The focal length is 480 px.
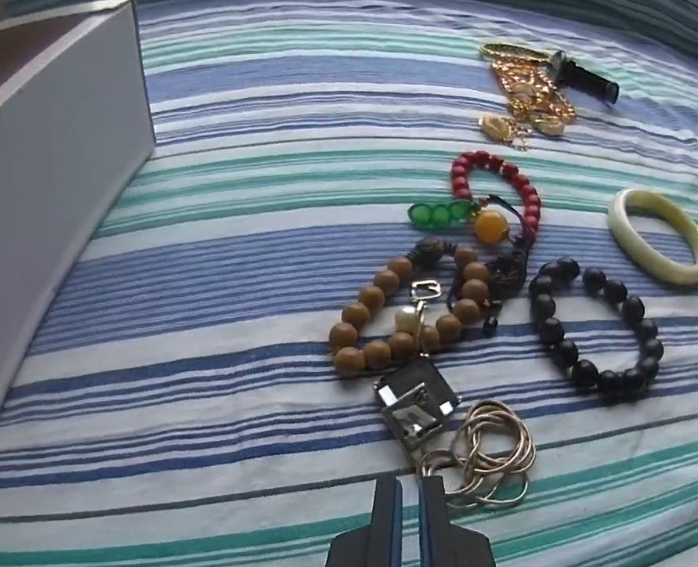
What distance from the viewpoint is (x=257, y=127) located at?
0.297 metres

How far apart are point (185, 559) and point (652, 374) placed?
8.54 inches

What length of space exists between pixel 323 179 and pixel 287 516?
179 mm

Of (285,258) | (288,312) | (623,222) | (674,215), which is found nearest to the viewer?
(288,312)

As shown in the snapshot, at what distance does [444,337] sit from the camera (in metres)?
0.199

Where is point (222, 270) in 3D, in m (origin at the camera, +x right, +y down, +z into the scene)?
(-0.059, -0.007, 0.221)

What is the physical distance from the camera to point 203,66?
0.352 m

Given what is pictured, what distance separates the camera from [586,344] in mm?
209

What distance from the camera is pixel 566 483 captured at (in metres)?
0.165

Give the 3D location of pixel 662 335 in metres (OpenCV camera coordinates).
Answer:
(0.166, 0.022, 0.217)

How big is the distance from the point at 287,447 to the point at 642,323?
0.603ft

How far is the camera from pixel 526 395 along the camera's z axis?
18.9cm

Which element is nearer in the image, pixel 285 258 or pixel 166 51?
pixel 285 258

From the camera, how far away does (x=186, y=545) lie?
0.144 m

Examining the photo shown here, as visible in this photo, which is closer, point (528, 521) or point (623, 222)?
point (528, 521)

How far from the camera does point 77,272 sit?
0.710 feet

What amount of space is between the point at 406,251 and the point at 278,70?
8.09 inches

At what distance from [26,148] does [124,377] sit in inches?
4.21

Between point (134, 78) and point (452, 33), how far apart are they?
32.5 cm

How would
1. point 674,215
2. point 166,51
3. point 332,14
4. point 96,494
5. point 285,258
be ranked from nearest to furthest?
1. point 96,494
2. point 285,258
3. point 674,215
4. point 166,51
5. point 332,14

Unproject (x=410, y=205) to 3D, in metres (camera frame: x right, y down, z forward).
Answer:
(0.032, -0.042, 0.258)

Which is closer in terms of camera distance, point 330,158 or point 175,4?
point 330,158

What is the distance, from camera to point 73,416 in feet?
0.559
